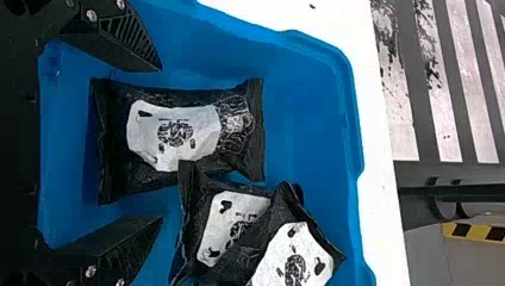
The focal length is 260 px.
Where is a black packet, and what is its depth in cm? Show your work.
Pixel: (130, 175)
Opposite edges: (98, 141), (263, 137)
Span in the image = √((263 - 98)² + (141 - 137)²) = 165 px
Physical span ≈ 12.3 cm
Depth = focal length × physical span / span in the image = 260 × 12.3 / 165 = 19.4 cm
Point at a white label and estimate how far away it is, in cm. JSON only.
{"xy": [237, 209], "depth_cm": 19.0}
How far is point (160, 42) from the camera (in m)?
0.199
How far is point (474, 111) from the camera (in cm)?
259.2
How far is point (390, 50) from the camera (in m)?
1.940
